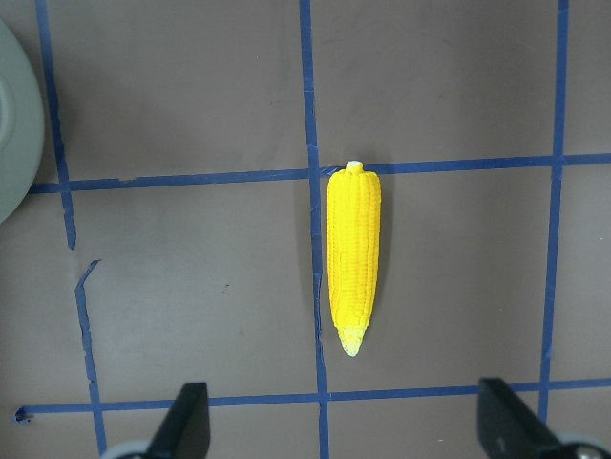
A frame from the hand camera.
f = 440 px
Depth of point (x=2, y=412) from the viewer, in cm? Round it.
The depth is 48 centimeters.
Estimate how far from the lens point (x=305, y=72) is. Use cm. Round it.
Its depth is about 41 centimeters.
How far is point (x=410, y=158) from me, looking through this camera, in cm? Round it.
Looks like 42 centimeters.
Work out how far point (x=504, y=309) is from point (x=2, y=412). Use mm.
They're about 549 millimeters apart.
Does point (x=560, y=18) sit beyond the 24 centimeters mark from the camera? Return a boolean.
True
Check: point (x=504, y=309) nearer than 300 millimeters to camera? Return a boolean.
False
